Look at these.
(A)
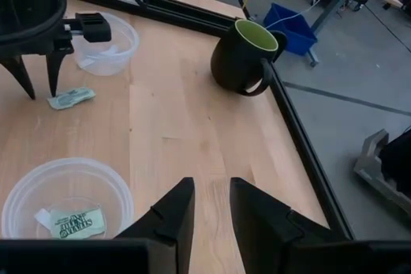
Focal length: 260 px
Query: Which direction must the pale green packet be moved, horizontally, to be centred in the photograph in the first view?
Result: right
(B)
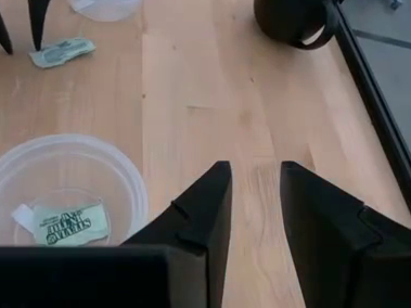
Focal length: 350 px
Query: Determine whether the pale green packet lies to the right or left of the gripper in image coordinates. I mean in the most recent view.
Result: left
